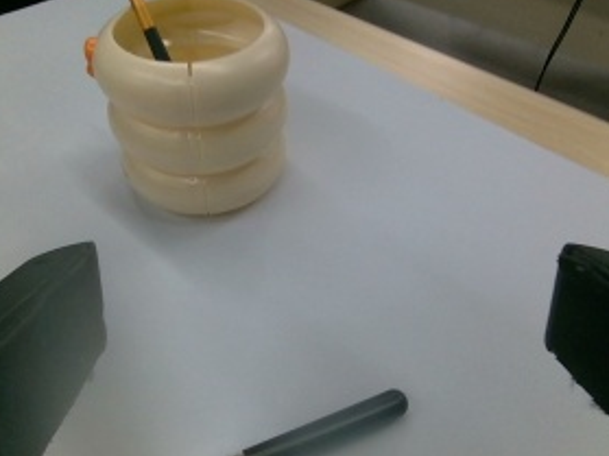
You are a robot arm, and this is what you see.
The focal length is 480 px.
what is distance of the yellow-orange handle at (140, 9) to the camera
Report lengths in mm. 250
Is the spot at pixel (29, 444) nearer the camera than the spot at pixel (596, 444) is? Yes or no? yes
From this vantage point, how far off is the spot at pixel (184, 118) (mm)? 225
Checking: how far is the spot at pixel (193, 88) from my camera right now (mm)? 215
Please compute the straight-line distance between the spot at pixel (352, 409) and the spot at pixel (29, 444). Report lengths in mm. 156
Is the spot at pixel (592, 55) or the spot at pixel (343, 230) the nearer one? spot at pixel (343, 230)
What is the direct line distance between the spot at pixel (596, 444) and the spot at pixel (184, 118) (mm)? 233
